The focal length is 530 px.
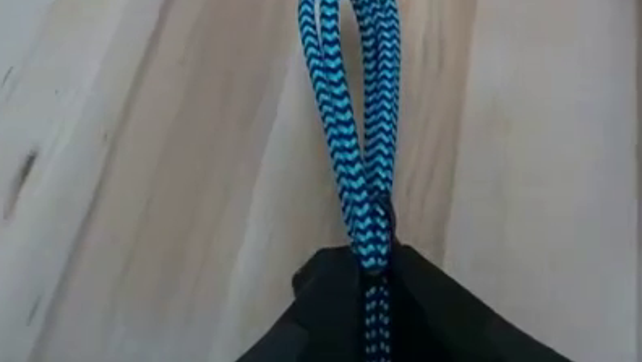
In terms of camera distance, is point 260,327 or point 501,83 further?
point 501,83

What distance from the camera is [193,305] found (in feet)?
0.35

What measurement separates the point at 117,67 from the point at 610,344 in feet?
0.42

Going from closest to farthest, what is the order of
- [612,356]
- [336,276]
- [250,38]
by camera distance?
1. [336,276]
2. [612,356]
3. [250,38]

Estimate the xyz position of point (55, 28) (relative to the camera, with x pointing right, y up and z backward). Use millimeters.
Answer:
(-65, 37, -127)

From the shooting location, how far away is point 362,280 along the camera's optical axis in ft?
0.30

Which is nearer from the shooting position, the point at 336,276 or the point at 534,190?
the point at 336,276

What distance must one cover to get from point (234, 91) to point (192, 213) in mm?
31

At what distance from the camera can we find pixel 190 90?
12.4 cm

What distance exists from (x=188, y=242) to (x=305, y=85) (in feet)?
0.15

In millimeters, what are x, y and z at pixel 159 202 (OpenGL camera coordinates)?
(-35, -5, -114)

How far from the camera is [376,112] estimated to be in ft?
0.36

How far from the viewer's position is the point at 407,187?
0.12 m

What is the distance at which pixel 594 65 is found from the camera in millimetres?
135

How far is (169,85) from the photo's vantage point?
124 mm

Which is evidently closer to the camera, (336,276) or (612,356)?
(336,276)

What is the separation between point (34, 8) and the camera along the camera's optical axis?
12.9 cm

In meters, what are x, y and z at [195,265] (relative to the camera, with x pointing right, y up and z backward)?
(-0.026, -0.018, -0.110)

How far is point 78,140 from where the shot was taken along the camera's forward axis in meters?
0.12

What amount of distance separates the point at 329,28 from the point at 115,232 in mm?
62

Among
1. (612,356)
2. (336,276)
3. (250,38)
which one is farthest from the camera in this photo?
(250,38)

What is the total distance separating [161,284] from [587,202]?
9.7 cm

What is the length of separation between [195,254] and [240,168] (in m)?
0.02
